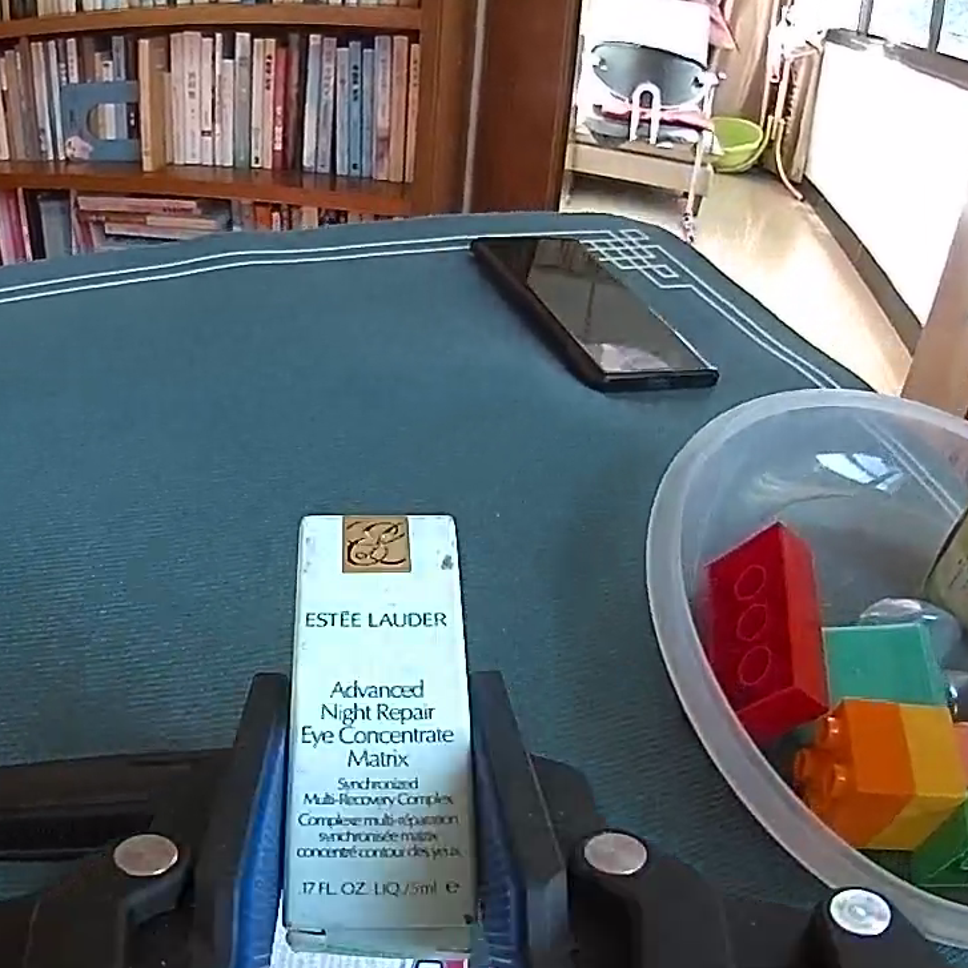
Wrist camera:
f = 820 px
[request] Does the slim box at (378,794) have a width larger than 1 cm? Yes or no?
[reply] Yes
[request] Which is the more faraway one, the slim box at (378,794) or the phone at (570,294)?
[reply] The phone lies farther out.
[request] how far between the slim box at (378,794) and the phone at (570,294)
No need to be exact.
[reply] Close to 0.37 m.
